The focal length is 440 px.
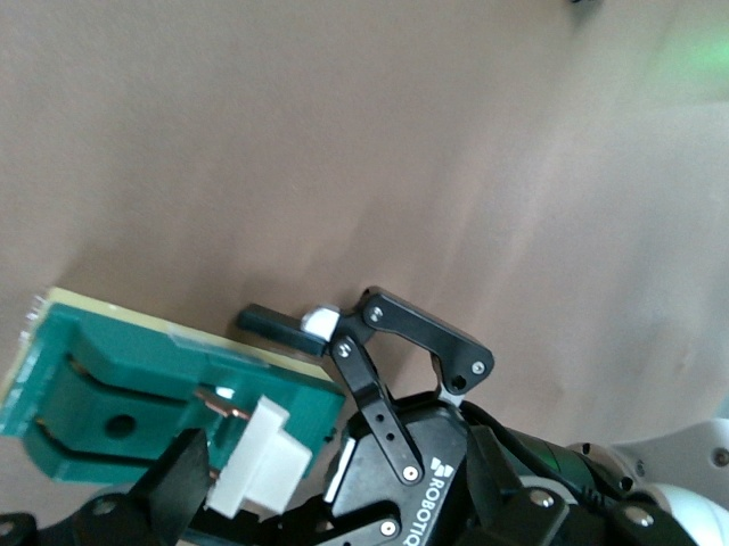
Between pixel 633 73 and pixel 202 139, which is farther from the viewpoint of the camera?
pixel 633 73

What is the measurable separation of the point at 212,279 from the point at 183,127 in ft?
0.198

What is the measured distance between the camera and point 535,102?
253 millimetres

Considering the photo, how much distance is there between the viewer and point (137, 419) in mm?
136

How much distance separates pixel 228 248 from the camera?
18.4cm

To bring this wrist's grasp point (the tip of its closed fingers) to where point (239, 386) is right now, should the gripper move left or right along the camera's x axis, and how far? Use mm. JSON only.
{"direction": "left", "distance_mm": 37}

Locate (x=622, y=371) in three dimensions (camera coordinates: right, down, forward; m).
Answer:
(0.227, 0.086, 0.389)

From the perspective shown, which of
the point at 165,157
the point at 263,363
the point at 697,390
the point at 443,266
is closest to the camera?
the point at 165,157

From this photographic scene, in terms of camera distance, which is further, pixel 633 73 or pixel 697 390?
pixel 697 390

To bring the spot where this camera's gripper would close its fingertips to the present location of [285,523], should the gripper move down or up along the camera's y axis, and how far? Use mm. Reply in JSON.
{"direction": "down", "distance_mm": 43}

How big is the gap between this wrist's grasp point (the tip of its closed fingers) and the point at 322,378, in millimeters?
44

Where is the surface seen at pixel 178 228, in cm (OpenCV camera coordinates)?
(-7.4, -1.8, 17.2)

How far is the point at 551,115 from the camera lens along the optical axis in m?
0.262

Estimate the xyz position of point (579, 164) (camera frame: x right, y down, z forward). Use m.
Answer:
(0.139, -0.072, 0.287)

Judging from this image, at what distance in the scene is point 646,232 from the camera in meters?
0.351

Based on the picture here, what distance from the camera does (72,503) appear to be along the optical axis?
0.576 feet

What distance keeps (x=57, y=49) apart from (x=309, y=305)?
0.436 feet

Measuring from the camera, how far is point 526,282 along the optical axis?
28.9cm

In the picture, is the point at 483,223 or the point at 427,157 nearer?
the point at 427,157

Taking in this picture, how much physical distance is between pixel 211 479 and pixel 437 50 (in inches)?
8.29

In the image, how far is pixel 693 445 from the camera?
9.80 inches

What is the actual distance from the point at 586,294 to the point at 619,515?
26.1 centimetres

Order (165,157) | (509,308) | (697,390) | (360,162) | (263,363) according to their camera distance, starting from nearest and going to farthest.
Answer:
(165,157)
(263,363)
(360,162)
(509,308)
(697,390)

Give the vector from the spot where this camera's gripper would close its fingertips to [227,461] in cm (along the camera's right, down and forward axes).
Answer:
(-4.2, 1.1, 0.1)

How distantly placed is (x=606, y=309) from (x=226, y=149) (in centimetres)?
31.3

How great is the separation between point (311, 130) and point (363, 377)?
106 mm

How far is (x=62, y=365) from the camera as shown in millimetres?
137
